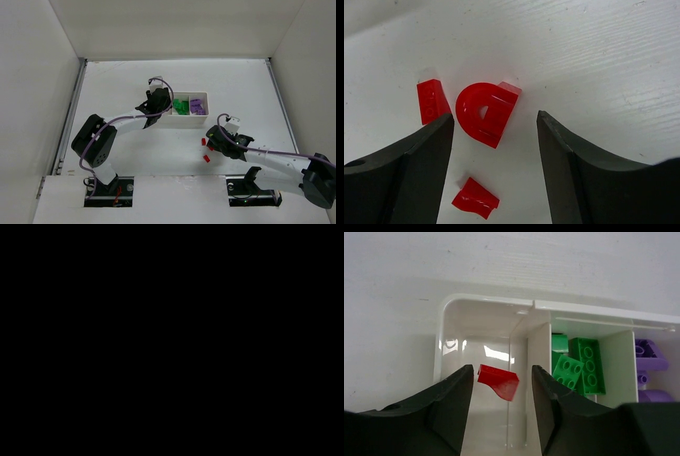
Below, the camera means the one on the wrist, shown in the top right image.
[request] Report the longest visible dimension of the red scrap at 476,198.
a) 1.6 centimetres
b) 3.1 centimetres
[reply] b) 3.1 centimetres
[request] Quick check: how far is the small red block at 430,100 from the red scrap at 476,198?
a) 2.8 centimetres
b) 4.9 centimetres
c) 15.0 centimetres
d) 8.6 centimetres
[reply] d) 8.6 centimetres
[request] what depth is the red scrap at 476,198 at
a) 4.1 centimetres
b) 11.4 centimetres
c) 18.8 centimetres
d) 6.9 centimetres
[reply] c) 18.8 centimetres
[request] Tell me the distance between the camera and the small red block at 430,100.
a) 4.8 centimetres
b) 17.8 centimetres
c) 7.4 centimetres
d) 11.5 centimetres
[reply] b) 17.8 centimetres
